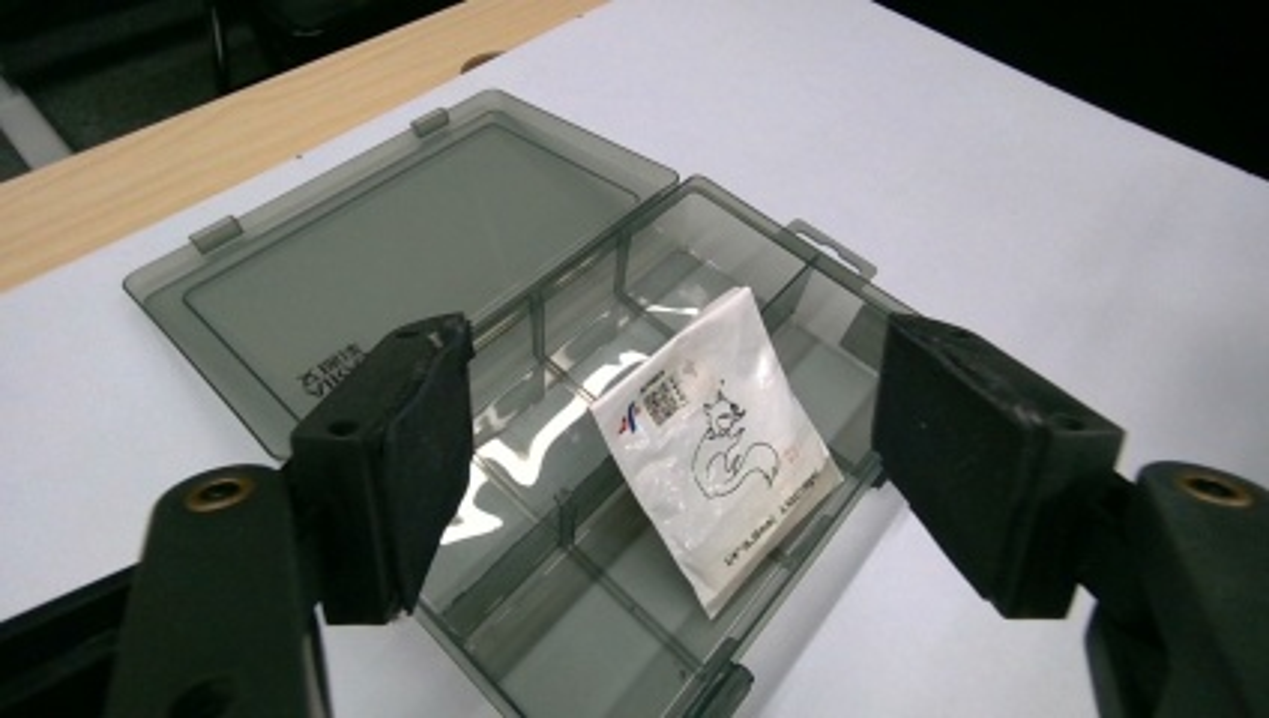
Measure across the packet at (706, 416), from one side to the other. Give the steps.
Real span ≈ 7.7 cm
Edge pixels: (664, 348), (780, 537)
Span in pixels = √((780 - 664)² + (537 - 348)²) = 222 px
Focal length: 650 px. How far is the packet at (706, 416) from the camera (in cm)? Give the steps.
Depth = focal length · real span / span in pixels = 650 · 7.7 / 222 = 22.5 cm
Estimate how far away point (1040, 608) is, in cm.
7.6
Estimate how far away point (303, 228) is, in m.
0.29
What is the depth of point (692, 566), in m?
0.21
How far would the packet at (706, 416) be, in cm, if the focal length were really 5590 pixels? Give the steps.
Depth = focal length · real span / span in pixels = 5590 · 7.7 / 222 = 193.9 cm
